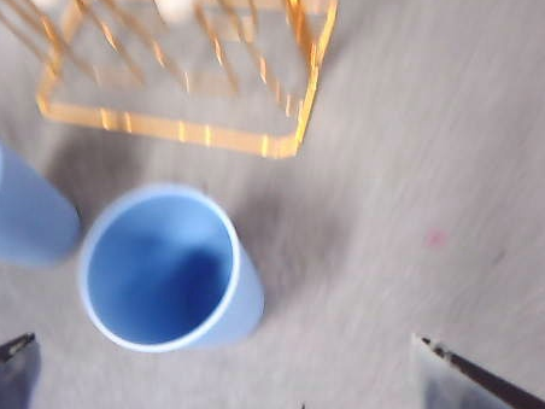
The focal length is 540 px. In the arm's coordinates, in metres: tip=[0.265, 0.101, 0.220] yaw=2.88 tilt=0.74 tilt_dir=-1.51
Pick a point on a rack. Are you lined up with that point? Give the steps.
Rack: pixel (194, 133)
Spot straight below the gripper: (330, 397)
Error right in the picture: about -0.089 m
Error up in the picture: about 0.187 m
Picture right, in the arm's axes = (cos(yaw), sin(yaw)) = (cos(2.88), sin(2.88)) = (-0.966, 0.259)
Picture up, in the arm's axes = (-sin(yaw), cos(yaw)) = (-0.259, -0.966)
Move = error right * picture right + error up * picture up = -0.089 * (-0.966, 0.259) + 0.187 * (-0.259, -0.966) = (0.038, -0.204) m
Goal = tip + move = (0.265, 0.101) + (0.038, -0.204) = (0.303, -0.103) m
Distance to move = sqrt(0.038^2 + (-0.204)^2) = 0.208 m
Lined up (within 0.02 m)? 0.208 >= 0.02, so no
